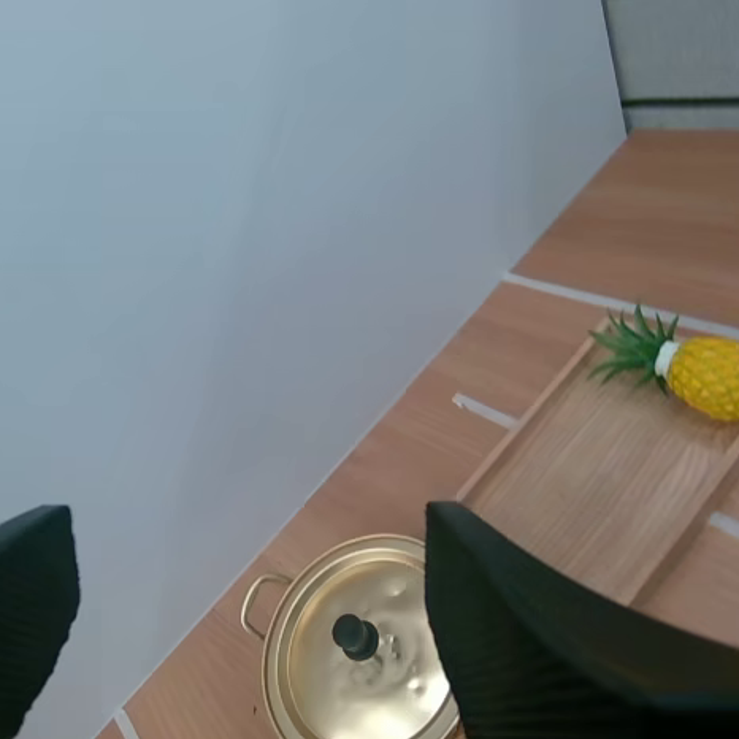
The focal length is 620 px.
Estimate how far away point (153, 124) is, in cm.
42.3
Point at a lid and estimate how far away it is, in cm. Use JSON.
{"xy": [356, 685], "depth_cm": 41.8}
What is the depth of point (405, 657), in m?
0.42
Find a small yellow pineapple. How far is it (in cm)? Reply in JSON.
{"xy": [722, 376], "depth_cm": 44.5}
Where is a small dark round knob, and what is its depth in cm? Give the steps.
Position in the image: (356, 635)
Endpoints: (338, 619), (373, 654)
Size in pixels = √((373 - 338)² + (654 - 619)²) = 49 px
True size ≈ 3.4 cm
Depth = focal length × true size / size in pixels = 620 × 3.4 / 49 = 43.0 cm
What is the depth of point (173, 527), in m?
0.56
